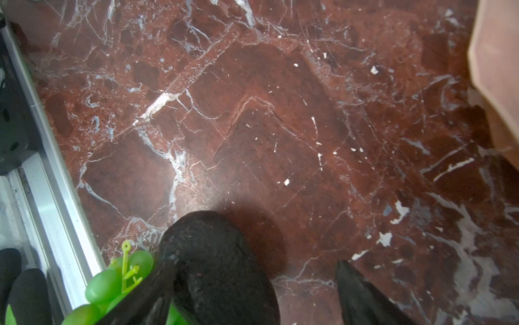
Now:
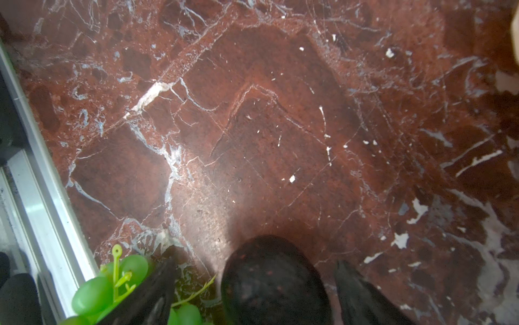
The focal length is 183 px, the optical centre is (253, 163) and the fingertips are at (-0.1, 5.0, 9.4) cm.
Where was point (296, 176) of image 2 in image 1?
[290, 179]
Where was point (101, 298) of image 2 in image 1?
[111, 289]
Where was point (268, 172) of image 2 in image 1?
[264, 176]
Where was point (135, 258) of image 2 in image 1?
[142, 254]
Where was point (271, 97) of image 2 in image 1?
[268, 107]
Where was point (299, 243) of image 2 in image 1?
[293, 241]
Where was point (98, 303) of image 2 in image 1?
[108, 293]
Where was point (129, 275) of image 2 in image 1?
[136, 268]
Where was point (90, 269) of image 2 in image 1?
[97, 266]
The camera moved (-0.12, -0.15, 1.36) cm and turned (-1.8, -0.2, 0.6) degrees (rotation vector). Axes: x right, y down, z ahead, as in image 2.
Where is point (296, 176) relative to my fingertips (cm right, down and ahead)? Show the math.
Same point in image 1: (290, 179)
Lens distortion: small
With the camera's turn undone = (290, 179) rotated by (1.8, 0.2, -0.6) degrees = (291, 173)
Disparity in x = 291 - 296 = -5 px, too small to triangulate
Depth ≈ 14.0 cm
Right of the camera = (x - centre x) · depth / focal length = (296 - 253) · 14.0 / 183 = 3.3 cm
Down from the camera = (y - centre y) · depth / focal length = (176 - 163) · 14.0 / 183 = 1.0 cm
From the fingertips = (right, down, depth) - fingertips = (3.3, 1.0, 14.0) - (-0.1, 5.0, 9.4) = (3.4, -4.0, 4.6) cm
Would closing now pinch that exact spot? no
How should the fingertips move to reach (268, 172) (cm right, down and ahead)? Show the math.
Same point in image 1: (264, 176)
Lens distortion: small
With the camera's turn undone = (264, 176) rotated by (1.8, 0.2, -0.6) degrees = (265, 170)
Disparity in x = 265 - 268 = -3 px, too small to triangulate
Depth ≈ 14.3 cm
Right of the camera = (x - centre x) · depth / focal length = (268 - 253) · 14.3 / 183 = 1.2 cm
Down from the camera = (y - centre y) · depth / focal length = (172 - 163) · 14.3 / 183 = 0.7 cm
From the fingertips = (right, down, depth) - fingertips = (1.2, 0.7, 14.3) - (-0.1, 5.0, 9.4) = (1.3, -4.3, 4.9) cm
Would closing now pinch that exact spot? no
